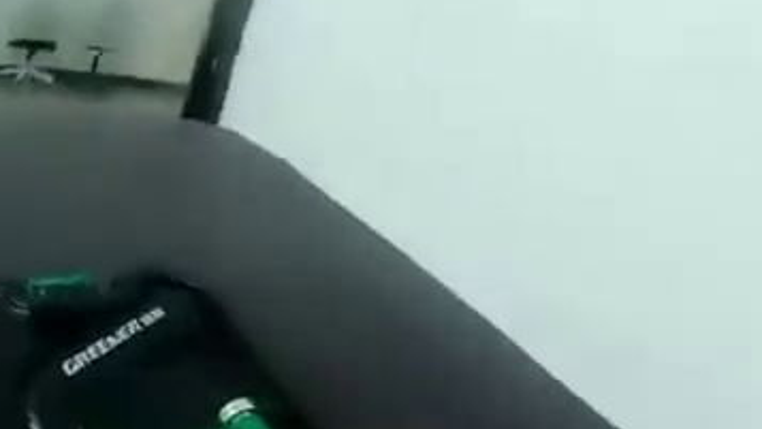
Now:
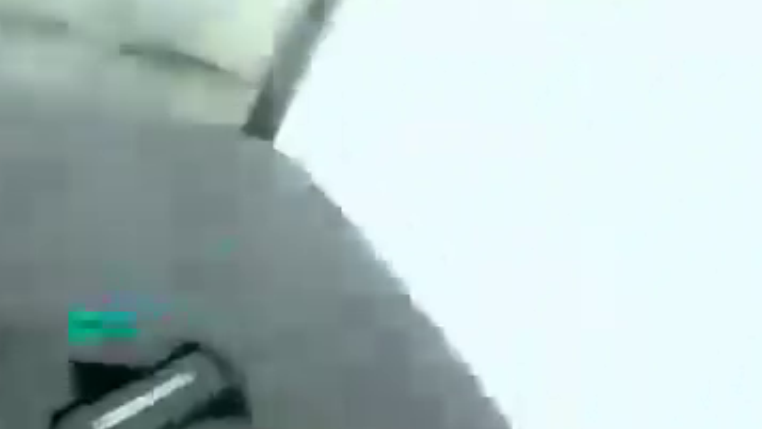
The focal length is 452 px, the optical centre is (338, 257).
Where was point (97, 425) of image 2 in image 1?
[68, 368]
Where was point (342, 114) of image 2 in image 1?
[281, 76]
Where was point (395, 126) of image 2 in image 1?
[336, 76]
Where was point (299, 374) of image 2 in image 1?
[278, 314]
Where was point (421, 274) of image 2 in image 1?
[385, 213]
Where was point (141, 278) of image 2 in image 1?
[101, 247]
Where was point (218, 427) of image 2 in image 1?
[199, 359]
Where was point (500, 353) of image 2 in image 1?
[480, 274]
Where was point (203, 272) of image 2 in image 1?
[164, 235]
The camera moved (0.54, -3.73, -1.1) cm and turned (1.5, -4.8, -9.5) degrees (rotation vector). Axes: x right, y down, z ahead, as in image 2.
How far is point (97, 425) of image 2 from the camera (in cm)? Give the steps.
Match in image 1: (68, 368)
Lens distortion: too large to triangulate
Depth ≈ 14.5 cm
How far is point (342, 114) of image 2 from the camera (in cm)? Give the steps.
Match in image 1: (281, 76)
Lens distortion: too large to triangulate
Depth ≈ 55.6 cm
